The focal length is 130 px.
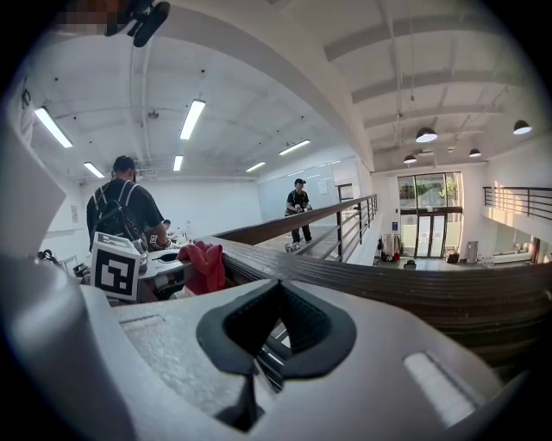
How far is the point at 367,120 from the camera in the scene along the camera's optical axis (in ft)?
10.72

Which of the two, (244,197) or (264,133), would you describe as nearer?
(264,133)

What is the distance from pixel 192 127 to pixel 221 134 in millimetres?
2144

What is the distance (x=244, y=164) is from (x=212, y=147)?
208.0 centimetres

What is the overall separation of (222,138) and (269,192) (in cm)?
333.5

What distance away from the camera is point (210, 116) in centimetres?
270.4

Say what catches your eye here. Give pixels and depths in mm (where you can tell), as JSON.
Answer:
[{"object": "handrail", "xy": [396, 288]}, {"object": "cloth", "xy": [203, 262], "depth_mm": 212}, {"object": "walkway", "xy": [317, 231]}]

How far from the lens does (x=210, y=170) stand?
5157mm

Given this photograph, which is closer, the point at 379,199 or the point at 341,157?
the point at 341,157

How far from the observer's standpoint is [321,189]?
475.6 cm

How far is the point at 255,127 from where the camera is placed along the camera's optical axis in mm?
3711

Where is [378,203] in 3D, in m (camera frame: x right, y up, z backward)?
(5.057, 0.757, -5.833)

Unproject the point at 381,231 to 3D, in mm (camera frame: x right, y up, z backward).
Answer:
(5323, -689, -5865)

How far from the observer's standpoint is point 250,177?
6.63m

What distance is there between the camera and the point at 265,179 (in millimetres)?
6587

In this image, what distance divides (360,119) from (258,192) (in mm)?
5661

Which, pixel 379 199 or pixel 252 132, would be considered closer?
pixel 252 132

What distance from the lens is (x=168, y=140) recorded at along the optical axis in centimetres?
297.3
